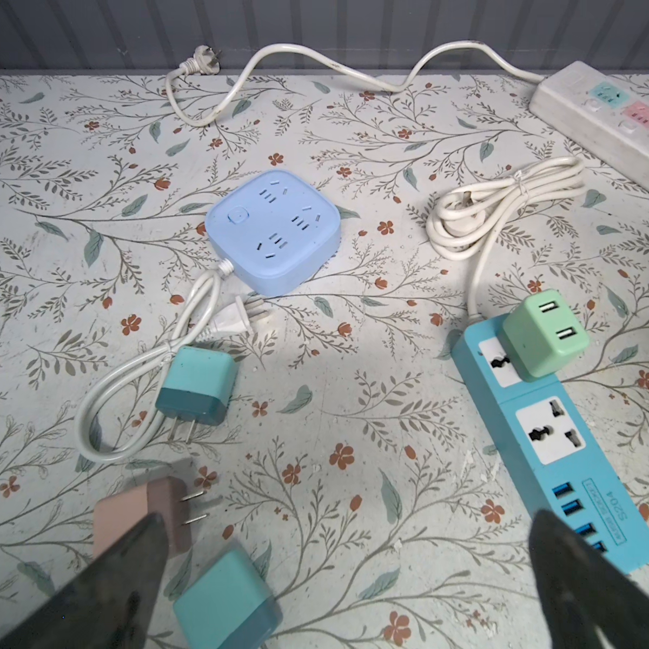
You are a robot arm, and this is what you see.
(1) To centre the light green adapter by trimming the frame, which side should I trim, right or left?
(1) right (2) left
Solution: 2
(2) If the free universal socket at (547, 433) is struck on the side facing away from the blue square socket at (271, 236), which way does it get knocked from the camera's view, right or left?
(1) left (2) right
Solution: 1
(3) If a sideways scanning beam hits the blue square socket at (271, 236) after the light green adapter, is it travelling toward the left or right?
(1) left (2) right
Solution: 1
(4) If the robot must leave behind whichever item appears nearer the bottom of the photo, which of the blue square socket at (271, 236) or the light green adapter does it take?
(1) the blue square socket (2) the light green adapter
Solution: 1
